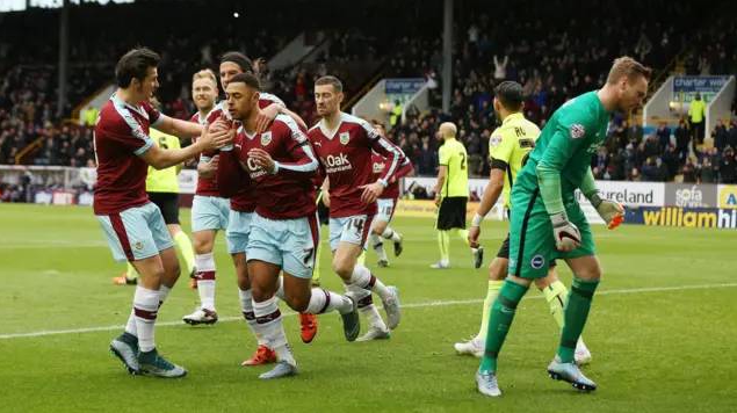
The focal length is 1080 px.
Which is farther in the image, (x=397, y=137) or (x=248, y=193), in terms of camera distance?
(x=397, y=137)

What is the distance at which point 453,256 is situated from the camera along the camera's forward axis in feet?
64.1

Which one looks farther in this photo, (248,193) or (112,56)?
(112,56)

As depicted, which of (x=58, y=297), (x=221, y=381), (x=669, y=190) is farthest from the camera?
(x=669, y=190)

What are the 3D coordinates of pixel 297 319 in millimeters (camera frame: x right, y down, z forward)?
(-695, 1112, 10608)

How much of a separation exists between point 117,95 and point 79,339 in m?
2.55

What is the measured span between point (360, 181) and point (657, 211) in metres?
23.1

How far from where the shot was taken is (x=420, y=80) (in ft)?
144

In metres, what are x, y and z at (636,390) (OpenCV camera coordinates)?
(1.75, 1.20, 7.05)

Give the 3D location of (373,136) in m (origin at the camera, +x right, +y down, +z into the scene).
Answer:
(0.04, -0.62, 9.55)

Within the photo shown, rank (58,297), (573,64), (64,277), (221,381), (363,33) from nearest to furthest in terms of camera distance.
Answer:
(221,381)
(58,297)
(64,277)
(573,64)
(363,33)

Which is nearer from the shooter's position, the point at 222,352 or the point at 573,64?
the point at 222,352

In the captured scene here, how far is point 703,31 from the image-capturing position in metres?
39.6

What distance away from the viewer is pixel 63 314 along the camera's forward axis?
1092cm

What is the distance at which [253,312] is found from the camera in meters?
8.13

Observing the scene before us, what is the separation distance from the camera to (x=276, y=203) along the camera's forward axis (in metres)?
7.77

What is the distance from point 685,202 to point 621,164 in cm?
244

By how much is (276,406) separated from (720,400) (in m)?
2.75

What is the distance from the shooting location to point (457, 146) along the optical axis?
18064mm

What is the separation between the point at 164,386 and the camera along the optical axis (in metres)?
7.17

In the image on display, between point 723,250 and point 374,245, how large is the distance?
26.2ft

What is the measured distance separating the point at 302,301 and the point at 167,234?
3.94ft

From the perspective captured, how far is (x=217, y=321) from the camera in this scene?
10.5 m
